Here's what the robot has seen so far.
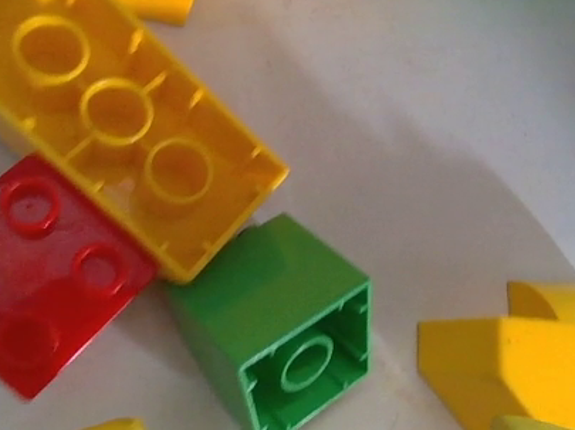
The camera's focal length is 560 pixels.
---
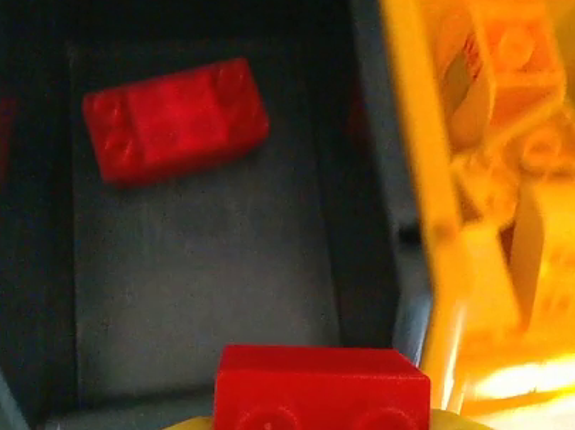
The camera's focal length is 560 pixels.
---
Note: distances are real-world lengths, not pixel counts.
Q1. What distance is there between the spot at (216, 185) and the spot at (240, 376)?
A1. It comes to 15.9 cm.

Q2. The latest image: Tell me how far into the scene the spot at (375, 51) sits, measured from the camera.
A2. It's roughly 16.7 cm from the lens.

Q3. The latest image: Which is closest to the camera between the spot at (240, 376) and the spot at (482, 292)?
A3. The spot at (240, 376).

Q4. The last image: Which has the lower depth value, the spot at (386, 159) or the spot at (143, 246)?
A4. That's the spot at (386, 159).

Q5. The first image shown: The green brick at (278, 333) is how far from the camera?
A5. It's about 10.1 cm away.

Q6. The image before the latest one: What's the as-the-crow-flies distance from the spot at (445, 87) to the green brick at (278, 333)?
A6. My estimate is 10.0 cm.

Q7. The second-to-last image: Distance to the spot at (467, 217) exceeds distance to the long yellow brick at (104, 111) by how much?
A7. The spot at (467, 217) is farther by 5.1 cm.

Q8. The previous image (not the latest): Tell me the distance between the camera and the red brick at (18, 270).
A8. 9.6 cm or so.

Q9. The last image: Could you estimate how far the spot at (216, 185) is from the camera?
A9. Its depth is about 22.8 cm.

